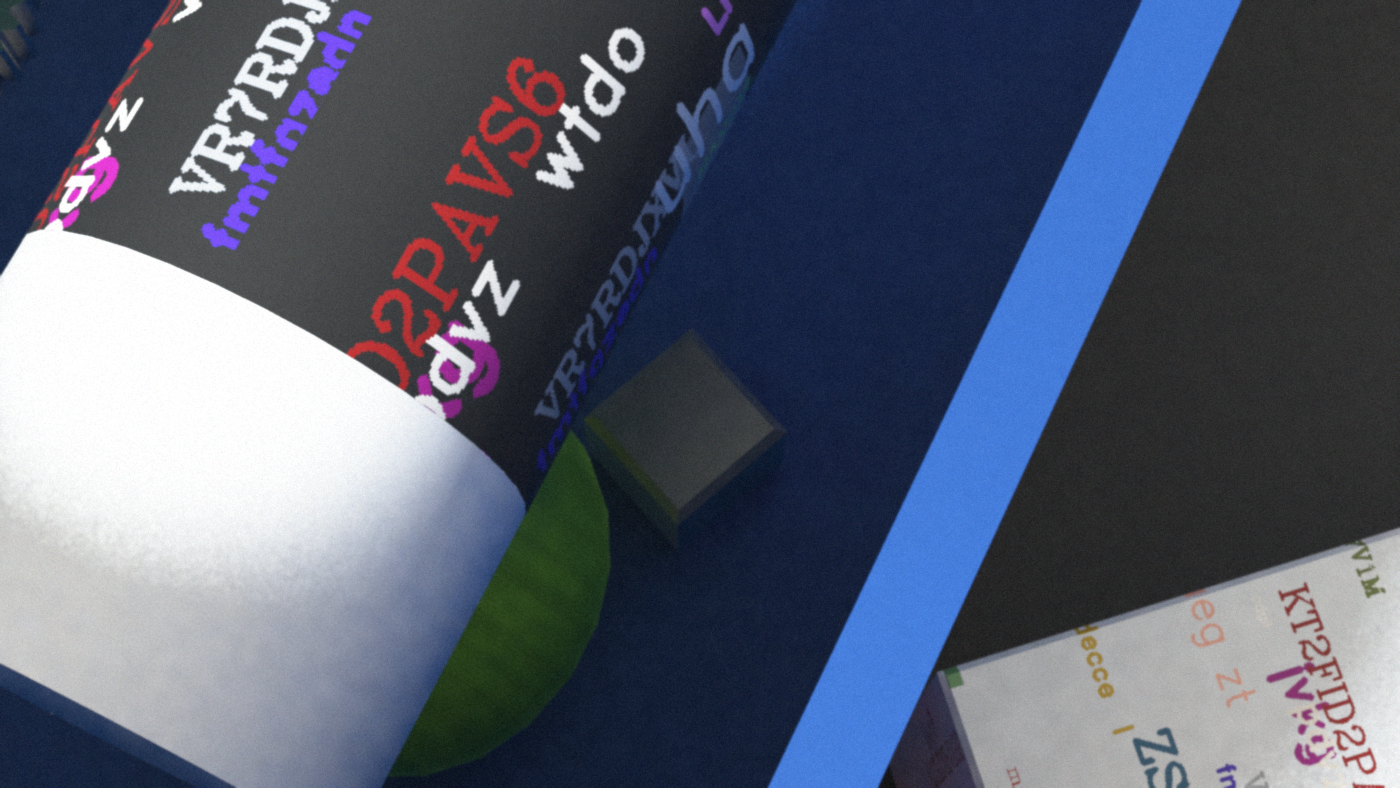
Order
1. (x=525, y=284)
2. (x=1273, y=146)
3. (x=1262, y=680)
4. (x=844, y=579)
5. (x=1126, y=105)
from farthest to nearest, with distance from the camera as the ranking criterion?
(x=1273, y=146) → (x=844, y=579) → (x=1262, y=680) → (x=525, y=284) → (x=1126, y=105)

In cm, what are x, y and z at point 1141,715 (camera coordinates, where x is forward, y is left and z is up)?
(25.9, -4.9, -3.6)

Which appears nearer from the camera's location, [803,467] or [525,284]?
[525,284]

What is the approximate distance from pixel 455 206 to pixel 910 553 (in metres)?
0.077

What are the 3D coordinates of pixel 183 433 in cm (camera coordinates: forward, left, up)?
(21.5, 4.8, -0.4)

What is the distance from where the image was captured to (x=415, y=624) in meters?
0.229

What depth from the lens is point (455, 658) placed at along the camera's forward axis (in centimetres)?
28.0

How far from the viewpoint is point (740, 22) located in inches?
9.81

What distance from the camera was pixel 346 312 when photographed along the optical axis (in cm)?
22.1

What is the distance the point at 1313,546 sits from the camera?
34.0 cm

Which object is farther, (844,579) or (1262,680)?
(844,579)

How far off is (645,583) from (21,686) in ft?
0.386

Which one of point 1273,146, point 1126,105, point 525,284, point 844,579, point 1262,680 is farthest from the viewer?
point 1273,146

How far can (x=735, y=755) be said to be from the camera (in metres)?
0.329

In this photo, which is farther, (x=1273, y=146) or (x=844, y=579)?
(x=1273, y=146)

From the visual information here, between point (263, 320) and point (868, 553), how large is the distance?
13.8cm

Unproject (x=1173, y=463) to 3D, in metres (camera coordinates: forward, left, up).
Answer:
(0.344, -0.070, -0.010)

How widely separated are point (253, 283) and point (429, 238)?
0.057ft

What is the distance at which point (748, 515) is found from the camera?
0.338 metres

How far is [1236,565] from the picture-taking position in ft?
1.114

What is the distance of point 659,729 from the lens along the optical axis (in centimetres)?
33.0

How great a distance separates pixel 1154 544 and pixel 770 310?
66 mm

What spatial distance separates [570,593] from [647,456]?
1.39 inches
